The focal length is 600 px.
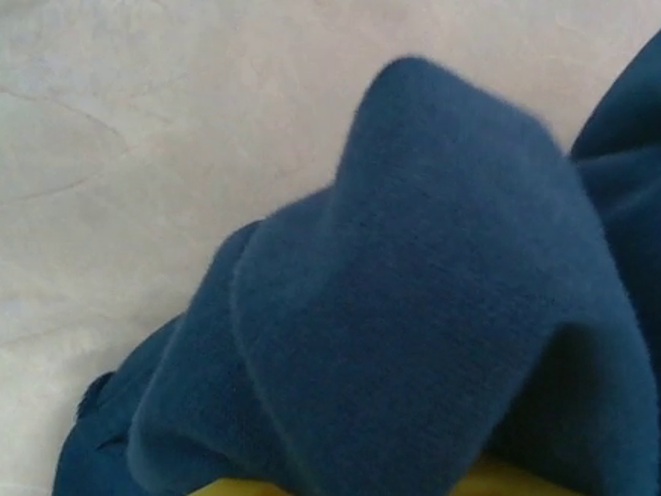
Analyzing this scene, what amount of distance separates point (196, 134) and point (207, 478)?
0.164 metres

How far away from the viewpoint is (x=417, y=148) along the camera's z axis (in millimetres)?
64

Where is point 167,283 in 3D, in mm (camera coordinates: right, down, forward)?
(-55, 12, 208)

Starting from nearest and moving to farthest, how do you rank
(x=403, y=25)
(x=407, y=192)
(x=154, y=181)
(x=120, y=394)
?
(x=407, y=192) < (x=120, y=394) < (x=154, y=181) < (x=403, y=25)

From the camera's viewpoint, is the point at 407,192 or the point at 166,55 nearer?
the point at 407,192

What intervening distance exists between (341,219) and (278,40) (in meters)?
0.191

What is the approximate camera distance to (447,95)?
69 millimetres

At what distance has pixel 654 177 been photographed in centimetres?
10.2

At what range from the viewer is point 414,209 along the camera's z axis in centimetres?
6.0

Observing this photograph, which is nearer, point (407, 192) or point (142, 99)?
point (407, 192)

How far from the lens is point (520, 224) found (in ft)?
0.194

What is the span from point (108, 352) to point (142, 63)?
4.05 inches

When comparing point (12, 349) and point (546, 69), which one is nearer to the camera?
point (12, 349)

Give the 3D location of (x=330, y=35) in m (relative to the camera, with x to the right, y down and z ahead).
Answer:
(0.000, -0.087, 0.243)

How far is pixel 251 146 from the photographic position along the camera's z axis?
0.225m

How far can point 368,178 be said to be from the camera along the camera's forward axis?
0.065 metres

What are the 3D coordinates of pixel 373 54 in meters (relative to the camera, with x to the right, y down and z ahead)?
(0.018, -0.081, 0.247)

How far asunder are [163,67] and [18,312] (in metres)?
0.098

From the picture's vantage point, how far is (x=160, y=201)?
0.697 ft

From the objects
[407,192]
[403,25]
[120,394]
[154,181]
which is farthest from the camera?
[403,25]

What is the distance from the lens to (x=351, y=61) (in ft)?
0.798

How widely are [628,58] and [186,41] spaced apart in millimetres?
213
